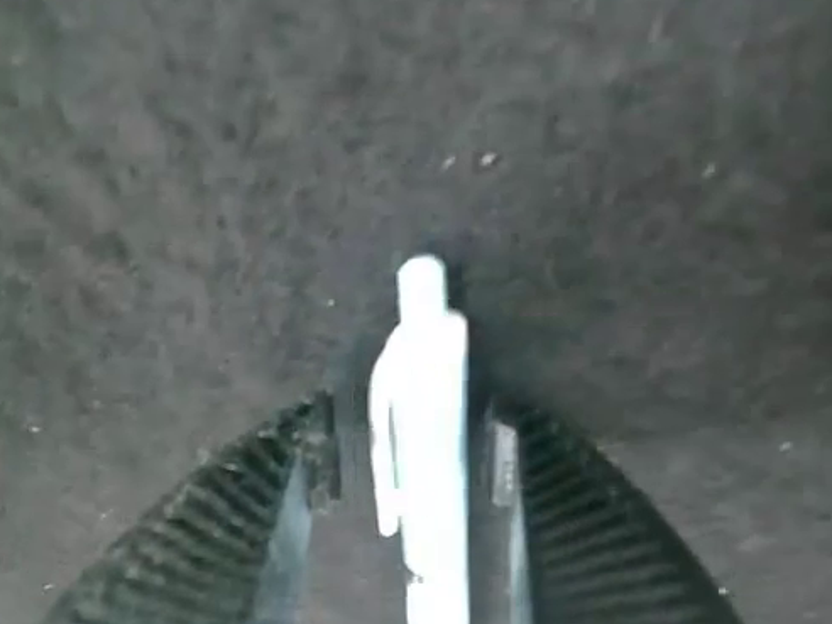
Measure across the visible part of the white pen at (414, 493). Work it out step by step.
Physical size ≈ 1.6 cm
Edges: (375, 494), (468, 493)
Size in the image = √((468 - 375)² + (494 - 493)²) = 93 px
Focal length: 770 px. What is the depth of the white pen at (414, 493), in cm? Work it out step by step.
Distance from the camera = focal length × physical size / size in the image = 770 × 1.6 / 93 = 13.2 cm
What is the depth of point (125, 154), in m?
0.103
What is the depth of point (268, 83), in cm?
9.0
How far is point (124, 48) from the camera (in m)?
0.091
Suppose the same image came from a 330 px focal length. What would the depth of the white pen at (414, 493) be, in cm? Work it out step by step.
Distance from the camera = focal length × physical size / size in the image = 330 × 1.6 / 93 = 5.7 cm
